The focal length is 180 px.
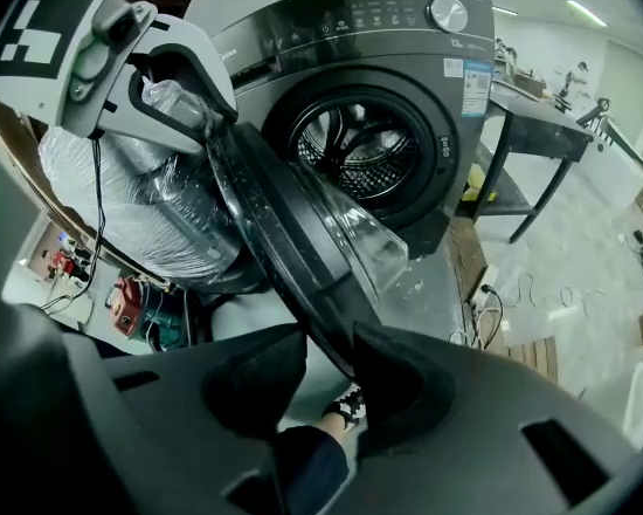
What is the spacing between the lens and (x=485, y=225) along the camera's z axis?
0.937m

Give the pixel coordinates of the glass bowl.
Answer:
(367, 240)

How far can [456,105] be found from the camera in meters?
0.203

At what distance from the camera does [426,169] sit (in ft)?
1.162

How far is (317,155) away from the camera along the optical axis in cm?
78.1

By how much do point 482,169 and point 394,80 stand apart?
90.5cm

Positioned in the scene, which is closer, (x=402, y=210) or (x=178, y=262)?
(x=402, y=210)

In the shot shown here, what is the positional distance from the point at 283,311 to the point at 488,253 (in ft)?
4.133

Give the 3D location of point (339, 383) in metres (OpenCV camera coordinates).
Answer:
(0.062, 0.458, 0.574)

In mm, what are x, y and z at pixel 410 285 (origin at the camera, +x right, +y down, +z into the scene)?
(366, 118, 676)

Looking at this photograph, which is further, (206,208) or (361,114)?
(361,114)

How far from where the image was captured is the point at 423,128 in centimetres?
26.8

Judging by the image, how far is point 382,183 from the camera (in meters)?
0.562

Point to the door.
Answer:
(296, 233)

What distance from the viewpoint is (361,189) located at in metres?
0.614

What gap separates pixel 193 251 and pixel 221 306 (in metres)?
0.434

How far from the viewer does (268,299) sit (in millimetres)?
852

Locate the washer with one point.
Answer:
[424,34]

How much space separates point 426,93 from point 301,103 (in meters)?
0.234
